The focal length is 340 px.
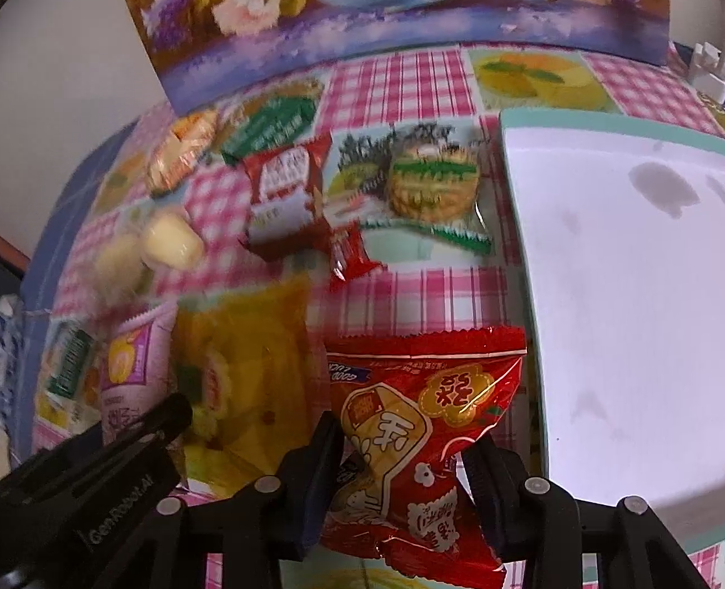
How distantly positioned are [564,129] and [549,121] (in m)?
0.012

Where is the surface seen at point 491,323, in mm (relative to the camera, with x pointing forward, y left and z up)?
(150, -60, -13)

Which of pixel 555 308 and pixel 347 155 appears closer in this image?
pixel 555 308

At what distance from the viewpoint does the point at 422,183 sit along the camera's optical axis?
0.555ft

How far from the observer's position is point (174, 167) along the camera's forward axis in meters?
0.265

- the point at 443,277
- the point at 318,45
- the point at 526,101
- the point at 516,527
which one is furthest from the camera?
the point at 318,45

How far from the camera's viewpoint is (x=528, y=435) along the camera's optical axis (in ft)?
0.408

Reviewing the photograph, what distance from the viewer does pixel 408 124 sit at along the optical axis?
22.3 centimetres

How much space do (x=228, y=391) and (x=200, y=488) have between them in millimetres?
91

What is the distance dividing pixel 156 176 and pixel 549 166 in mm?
304

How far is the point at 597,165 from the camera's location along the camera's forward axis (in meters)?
0.164

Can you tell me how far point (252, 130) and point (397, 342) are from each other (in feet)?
0.724

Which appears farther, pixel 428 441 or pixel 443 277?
pixel 443 277

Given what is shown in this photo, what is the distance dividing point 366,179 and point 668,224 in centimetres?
19.1

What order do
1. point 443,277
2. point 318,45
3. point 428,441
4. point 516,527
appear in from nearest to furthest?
point 516,527
point 428,441
point 443,277
point 318,45

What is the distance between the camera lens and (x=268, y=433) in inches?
5.03

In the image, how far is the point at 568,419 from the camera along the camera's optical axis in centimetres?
12.0

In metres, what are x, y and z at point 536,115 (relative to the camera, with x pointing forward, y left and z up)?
(0.161, -0.097, 0.108)

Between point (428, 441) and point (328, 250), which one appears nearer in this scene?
point (428, 441)

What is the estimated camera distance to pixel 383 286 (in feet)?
0.569

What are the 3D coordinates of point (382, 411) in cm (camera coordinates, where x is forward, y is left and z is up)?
(8.8, -0.5, -3.1)

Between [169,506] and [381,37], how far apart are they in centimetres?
38.3

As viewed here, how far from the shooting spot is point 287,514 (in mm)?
65
